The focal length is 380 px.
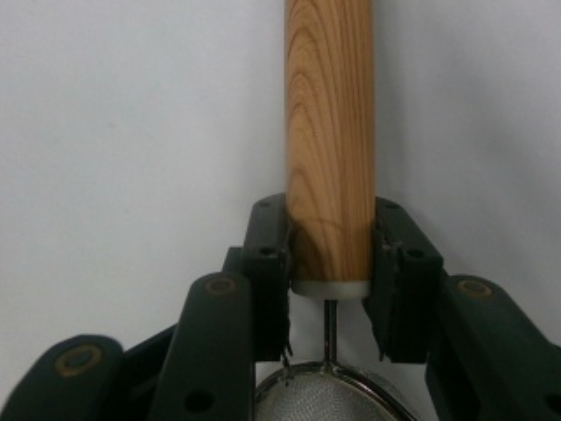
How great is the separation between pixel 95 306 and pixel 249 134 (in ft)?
0.242

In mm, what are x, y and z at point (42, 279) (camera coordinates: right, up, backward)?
(-77, -22, -124)

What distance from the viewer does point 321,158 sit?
0.087m

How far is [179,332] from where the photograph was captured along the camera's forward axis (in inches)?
2.39

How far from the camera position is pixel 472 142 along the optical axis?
0.109 meters

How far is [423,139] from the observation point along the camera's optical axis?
4.35 inches

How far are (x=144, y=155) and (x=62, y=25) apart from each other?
48 millimetres

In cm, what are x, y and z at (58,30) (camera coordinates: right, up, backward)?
(-6.9, 5.6, -11.9)

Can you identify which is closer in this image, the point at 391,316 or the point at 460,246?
the point at 391,316

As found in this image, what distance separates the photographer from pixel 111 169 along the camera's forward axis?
120 mm

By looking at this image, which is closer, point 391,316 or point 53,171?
point 391,316

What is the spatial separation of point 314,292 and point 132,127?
0.076 metres

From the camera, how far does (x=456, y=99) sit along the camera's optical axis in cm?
10.9

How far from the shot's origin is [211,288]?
0.239ft

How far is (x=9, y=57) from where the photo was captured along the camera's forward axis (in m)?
0.121

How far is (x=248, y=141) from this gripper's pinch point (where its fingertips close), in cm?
3.4

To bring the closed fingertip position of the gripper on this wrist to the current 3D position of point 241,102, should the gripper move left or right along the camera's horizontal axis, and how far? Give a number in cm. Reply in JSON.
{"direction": "left", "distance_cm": 2.3}

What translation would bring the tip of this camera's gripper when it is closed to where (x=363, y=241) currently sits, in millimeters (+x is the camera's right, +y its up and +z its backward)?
(8, -1, 25)

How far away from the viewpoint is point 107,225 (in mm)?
121

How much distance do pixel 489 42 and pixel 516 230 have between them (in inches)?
2.15

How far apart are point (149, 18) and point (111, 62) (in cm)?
1.8

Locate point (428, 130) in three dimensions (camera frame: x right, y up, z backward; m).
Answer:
(0.043, 0.023, -0.110)

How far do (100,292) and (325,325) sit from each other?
2.97 inches

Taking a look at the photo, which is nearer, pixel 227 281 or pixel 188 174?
pixel 227 281

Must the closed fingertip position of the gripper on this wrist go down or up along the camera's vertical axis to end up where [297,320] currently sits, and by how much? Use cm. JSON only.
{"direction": "down", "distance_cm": 2.1}
